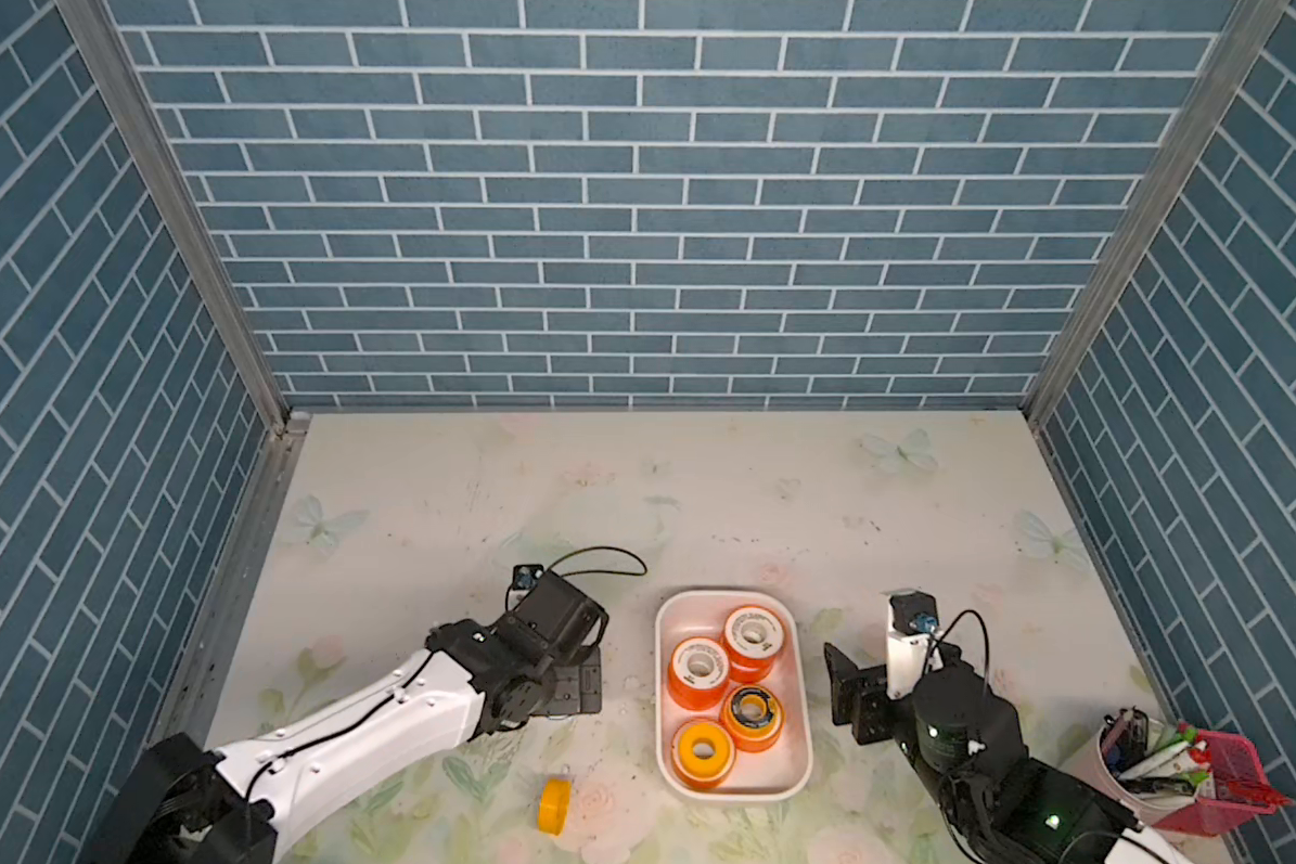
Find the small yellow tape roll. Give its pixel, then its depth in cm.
(553, 810), 81.0 cm
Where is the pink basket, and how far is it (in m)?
(1237, 783), 0.801 m
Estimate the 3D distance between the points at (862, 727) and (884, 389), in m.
0.679
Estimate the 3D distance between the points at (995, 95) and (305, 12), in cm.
75.7
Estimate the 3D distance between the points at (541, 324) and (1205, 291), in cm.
82.3
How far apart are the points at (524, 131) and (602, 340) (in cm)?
32.4
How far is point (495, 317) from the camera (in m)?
1.132
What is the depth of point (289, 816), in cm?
44.9
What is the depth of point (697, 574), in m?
1.050
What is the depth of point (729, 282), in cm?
109.2
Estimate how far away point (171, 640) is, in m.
0.989
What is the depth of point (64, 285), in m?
0.802
